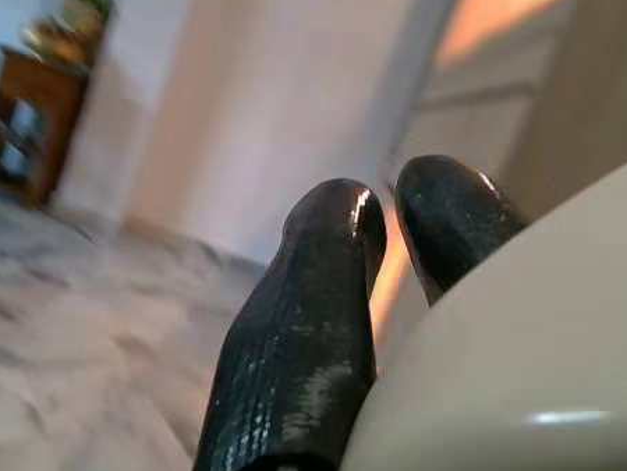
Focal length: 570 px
what is distance of the spot at (578, 402) to the camera
Answer: 5.9 centimetres
What's the camera depth reading for the spot at (457, 321)?
Answer: 8.1 centimetres
I'd like the distance from the camera to the spot at (615, 328).
Answer: 6.0 centimetres
Give me the range from the camera to the spot at (623, 441).
Answer: 5.6 centimetres
